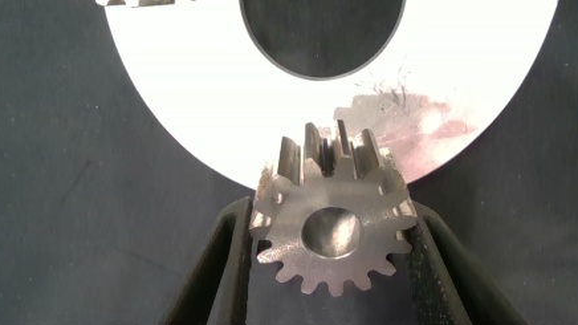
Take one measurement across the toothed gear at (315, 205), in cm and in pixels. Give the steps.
Real span ≈ 3.9 cm
Edges: (256, 194), (414, 224)
Span in the image = √((414 − 256)² + (224 − 194)²) = 161 px
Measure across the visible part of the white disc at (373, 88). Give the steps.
Real span ≈ 12.5 cm
Edges: (137, 88), (516, 88)
Span in the image = 516 − 137 = 379 px
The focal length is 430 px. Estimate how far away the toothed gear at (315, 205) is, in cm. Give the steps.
Distance from the camera = focal length × real span ÷ span in the image = 430 × 3.9 ÷ 161 = 10.4 cm
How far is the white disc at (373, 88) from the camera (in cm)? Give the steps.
Distance from the camera = focal length × real span ÷ span in the image = 430 × 12.5 ÷ 379 = 14.2 cm
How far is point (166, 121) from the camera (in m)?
0.150
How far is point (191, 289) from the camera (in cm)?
8.8
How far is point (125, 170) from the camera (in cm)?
16.9
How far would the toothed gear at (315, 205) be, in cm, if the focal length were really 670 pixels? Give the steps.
Distance from the camera = focal length × real span ÷ span in the image = 670 × 3.9 ÷ 161 = 16.2 cm
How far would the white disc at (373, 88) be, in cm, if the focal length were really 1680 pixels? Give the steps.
Distance from the camera = focal length × real span ÷ span in the image = 1680 × 12.5 ÷ 379 = 55.4 cm
